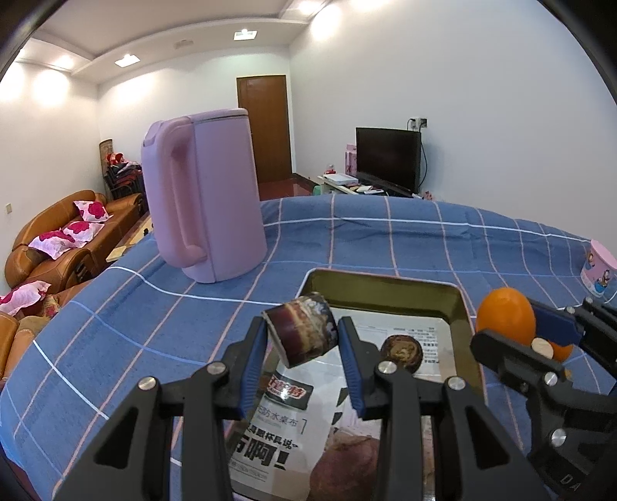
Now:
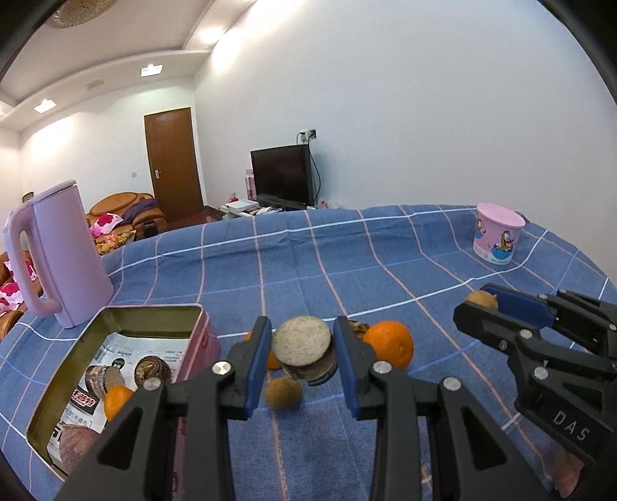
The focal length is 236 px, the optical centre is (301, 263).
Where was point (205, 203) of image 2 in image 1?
[294, 170]
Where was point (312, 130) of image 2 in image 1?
[423, 119]
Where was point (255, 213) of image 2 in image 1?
[355, 189]
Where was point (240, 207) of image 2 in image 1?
[339, 180]
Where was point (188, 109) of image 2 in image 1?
[283, 76]
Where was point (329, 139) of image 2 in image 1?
[439, 131]
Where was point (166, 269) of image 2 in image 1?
[343, 234]
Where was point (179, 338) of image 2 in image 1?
[402, 315]
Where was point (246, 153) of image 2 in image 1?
[345, 129]
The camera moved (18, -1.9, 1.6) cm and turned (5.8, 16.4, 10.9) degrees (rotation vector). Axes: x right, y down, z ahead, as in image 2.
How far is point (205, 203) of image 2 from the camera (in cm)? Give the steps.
Match in image 1: (294, 170)
Lens distortion: too large to triangulate
Estimated depth ≈ 406.0 cm
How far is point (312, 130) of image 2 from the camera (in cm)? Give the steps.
Match in image 1: (423, 119)
Lens distortion: too large to triangulate
Estimated depth ≈ 150.2 cm
